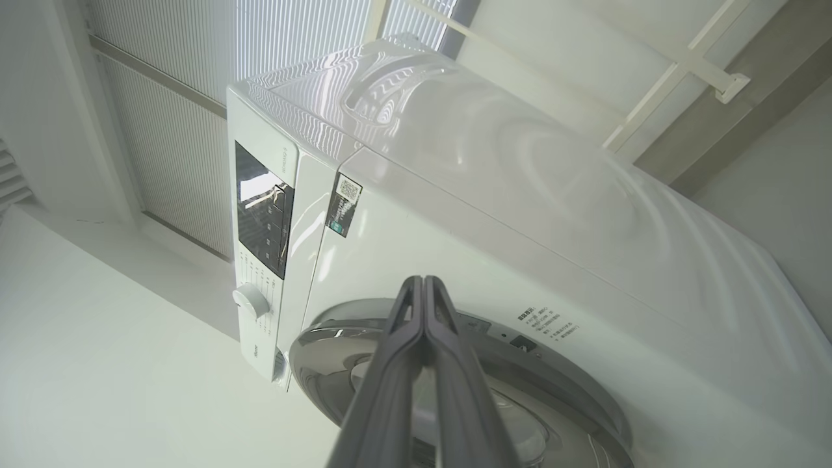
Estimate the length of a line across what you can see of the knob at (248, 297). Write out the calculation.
True span ≈ 5.1 cm
Opposite edges: (239, 286), (262, 314)
Span in the image = √((262 − 239)² + (314 − 286)²) = 36 px
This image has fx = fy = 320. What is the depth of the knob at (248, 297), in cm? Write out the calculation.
Depth = focal length × true span ÷ span in the image = 320 × 5.1 ÷ 36 = 45.3 cm
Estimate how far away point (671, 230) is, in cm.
36.2
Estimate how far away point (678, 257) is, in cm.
32.6
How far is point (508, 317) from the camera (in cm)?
27.9
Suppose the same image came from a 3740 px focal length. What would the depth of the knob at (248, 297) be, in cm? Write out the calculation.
Depth = focal length × true span ÷ span in the image = 3740 × 5.1 ÷ 36 = 529.8 cm
